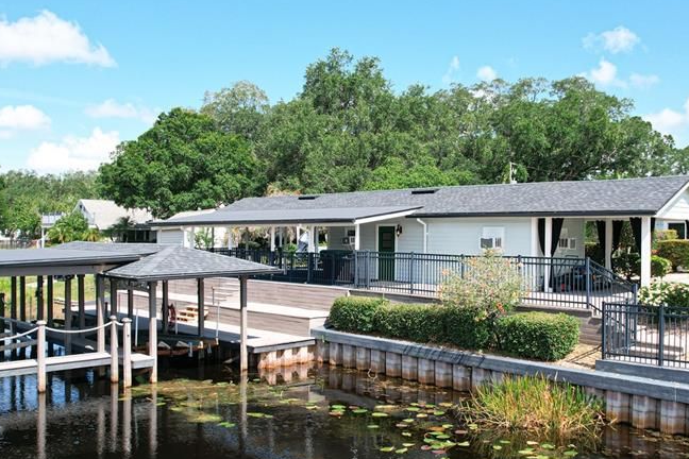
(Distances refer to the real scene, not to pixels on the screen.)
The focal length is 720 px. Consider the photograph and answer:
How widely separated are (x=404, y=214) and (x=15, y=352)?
13170 millimetres

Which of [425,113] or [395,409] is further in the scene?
[425,113]

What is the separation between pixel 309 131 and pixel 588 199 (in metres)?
35.1

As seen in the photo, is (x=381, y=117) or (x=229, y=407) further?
(x=381, y=117)

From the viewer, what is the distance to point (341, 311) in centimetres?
2068

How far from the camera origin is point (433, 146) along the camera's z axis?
5596cm

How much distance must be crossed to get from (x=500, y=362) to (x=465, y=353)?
1.23 meters

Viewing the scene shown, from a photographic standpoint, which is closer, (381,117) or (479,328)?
(479,328)

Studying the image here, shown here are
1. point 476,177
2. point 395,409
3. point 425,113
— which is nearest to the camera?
point 395,409

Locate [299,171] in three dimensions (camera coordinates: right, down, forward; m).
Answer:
(-3.34, -4.34, 54.20)

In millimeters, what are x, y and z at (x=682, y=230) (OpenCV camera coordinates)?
(14438, 17, 29853)

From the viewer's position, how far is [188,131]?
50362mm

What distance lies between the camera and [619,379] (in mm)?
13713

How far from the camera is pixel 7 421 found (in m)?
15.0

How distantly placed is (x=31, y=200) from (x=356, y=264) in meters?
57.6

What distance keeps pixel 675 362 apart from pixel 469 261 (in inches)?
206

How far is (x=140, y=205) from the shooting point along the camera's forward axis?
49688mm

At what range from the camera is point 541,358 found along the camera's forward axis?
15697mm

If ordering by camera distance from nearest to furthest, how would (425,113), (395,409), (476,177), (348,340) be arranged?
(395,409), (348,340), (476,177), (425,113)

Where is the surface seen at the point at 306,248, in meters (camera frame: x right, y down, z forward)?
(-1.95, 0.98, 37.83)

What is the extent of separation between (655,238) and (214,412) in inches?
754

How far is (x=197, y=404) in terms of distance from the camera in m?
16.2

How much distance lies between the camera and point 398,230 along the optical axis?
2593cm
